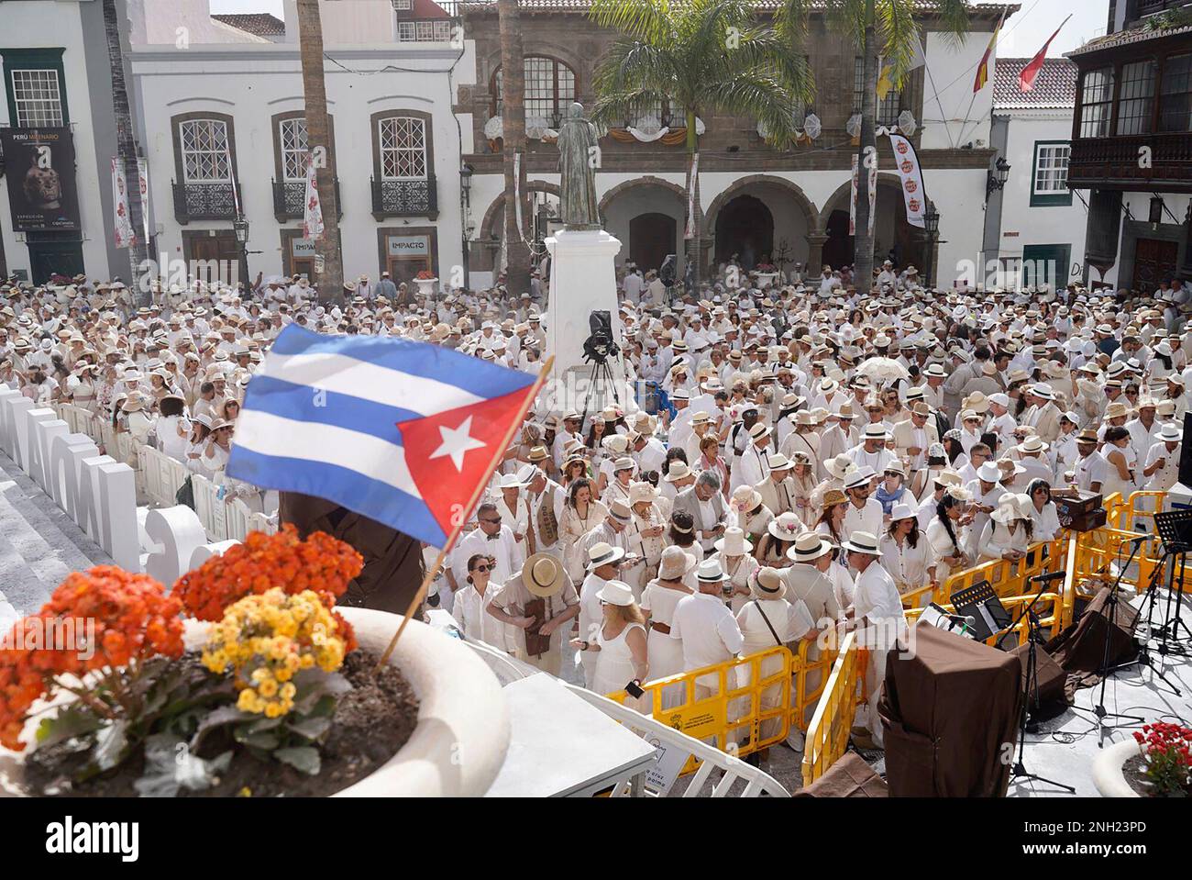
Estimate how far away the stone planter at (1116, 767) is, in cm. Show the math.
Edge pixels: (1123, 740), (1123, 797)
Physical size: about 29.0 cm
Size in pixels = 797 - 740 = 57 px
Focal length: about 1090 px
Depth = focal length * physical size / size in pixels = 1090 * 29.0 / 57 = 554.6 cm
